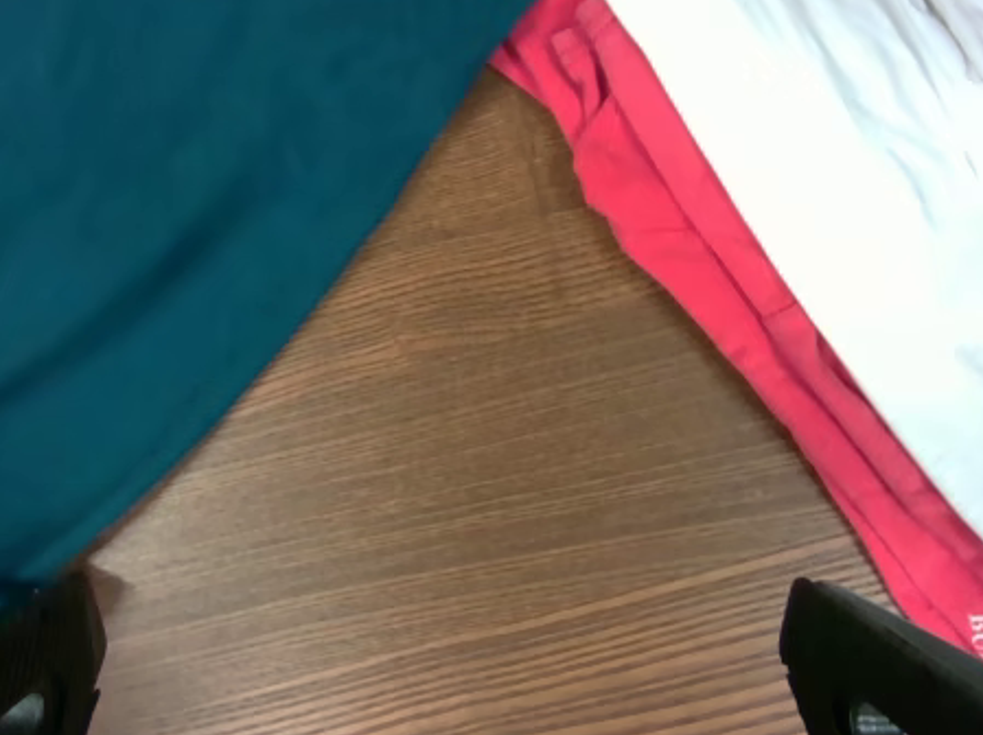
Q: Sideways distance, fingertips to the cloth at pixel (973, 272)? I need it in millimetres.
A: Right 195 millimetres
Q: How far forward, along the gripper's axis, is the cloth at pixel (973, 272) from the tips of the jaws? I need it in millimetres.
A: 185 millimetres
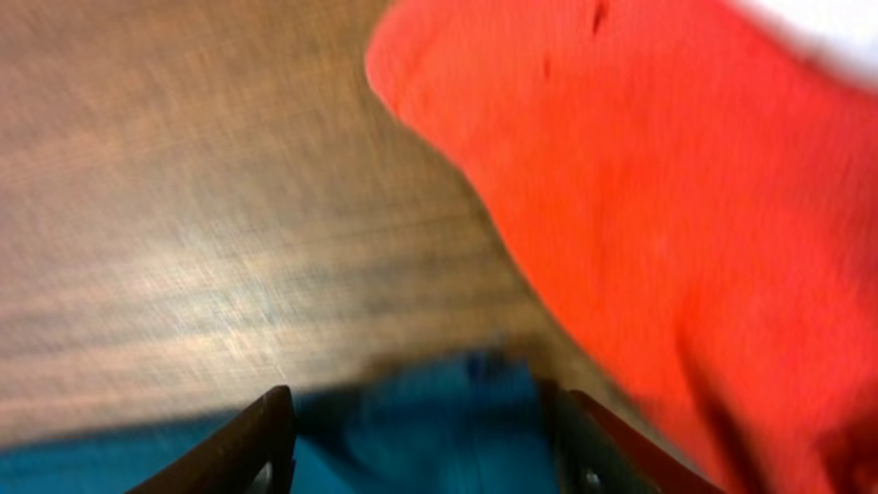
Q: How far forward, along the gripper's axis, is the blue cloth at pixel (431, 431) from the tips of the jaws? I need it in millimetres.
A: 7 millimetres
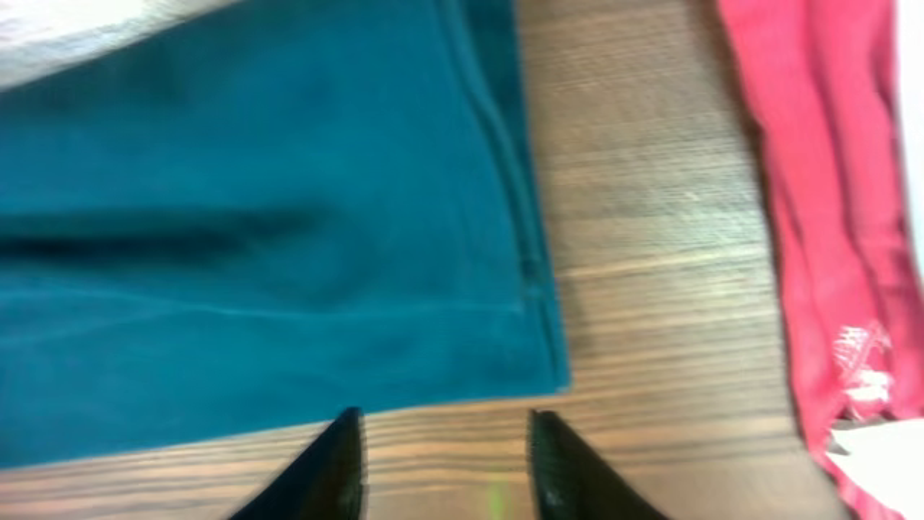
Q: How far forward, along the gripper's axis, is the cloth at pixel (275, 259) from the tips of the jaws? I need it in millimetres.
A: 103 millimetres
